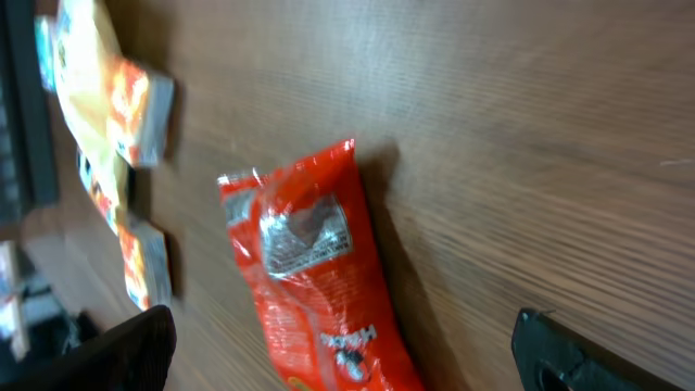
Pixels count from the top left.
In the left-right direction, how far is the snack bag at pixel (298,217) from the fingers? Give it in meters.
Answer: 0.021 m to the left, roughly.
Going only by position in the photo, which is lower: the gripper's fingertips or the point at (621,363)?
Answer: In the photo, the point at (621,363) appears lower than the gripper's fingertips.
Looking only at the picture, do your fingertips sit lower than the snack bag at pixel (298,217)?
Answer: Yes.
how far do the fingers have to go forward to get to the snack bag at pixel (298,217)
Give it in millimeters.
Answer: Close to 69 mm.
